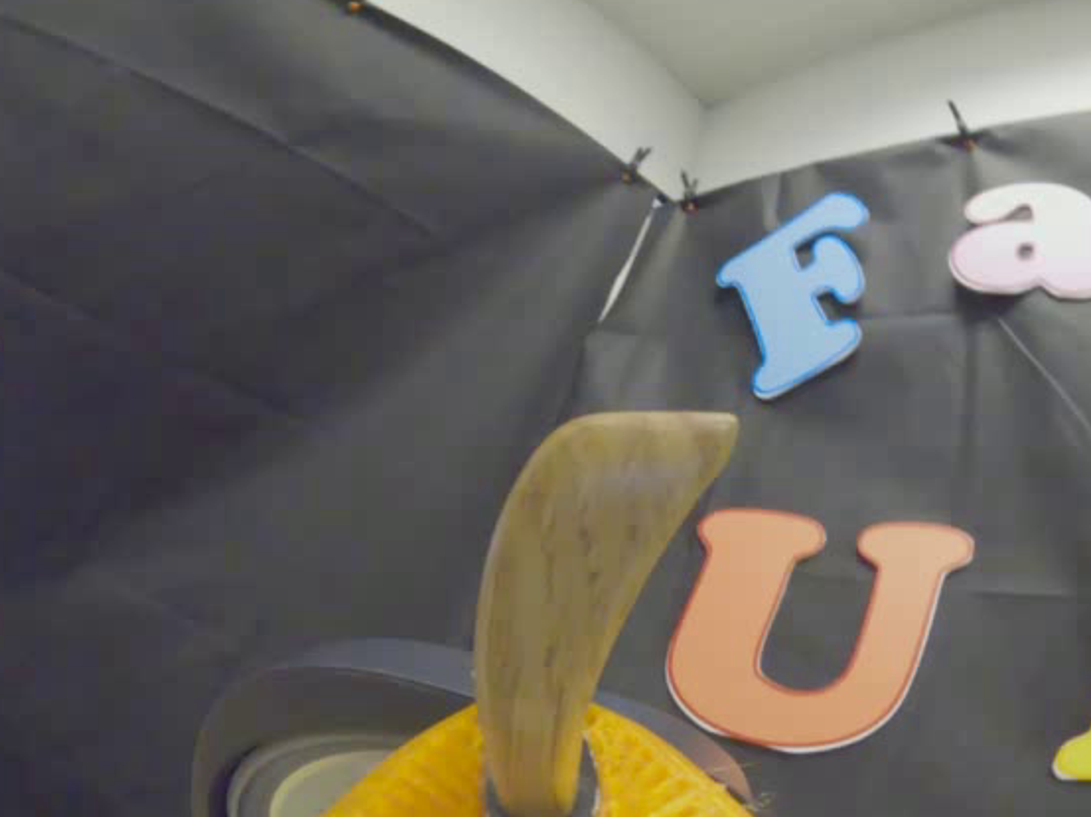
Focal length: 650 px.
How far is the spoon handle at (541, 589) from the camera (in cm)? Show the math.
True size ≈ 2.4 cm
Opposite edges: (483, 564), (622, 626)
Size in pixels = √((622 - 483)² + (626 - 564)²) = 152 px
Distance from the camera = focal length · true size / size in pixels = 650 · 2.4 / 152 = 10.3 cm
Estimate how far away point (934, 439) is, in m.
0.674
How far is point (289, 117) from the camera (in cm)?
112.3
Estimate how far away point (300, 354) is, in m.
1.057
